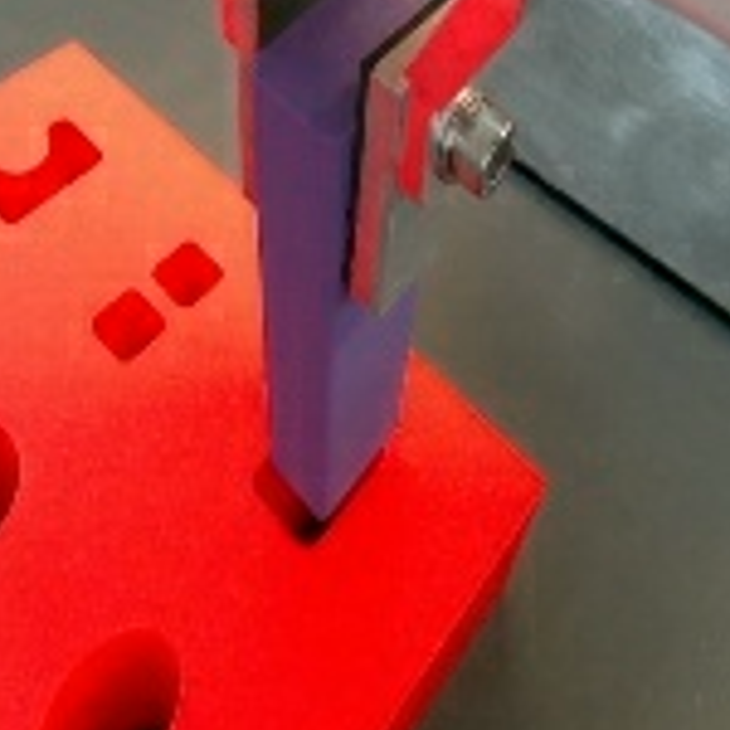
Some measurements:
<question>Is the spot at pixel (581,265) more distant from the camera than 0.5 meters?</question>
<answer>no</answer>
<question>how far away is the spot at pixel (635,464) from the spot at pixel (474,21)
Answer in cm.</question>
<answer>21.7 centimeters</answer>
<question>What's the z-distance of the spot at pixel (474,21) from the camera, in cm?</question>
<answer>10.2 centimeters</answer>
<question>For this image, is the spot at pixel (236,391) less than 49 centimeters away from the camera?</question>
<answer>yes</answer>
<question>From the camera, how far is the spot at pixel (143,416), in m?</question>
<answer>0.215 meters</answer>
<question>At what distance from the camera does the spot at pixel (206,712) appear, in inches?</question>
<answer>7.0 inches</answer>
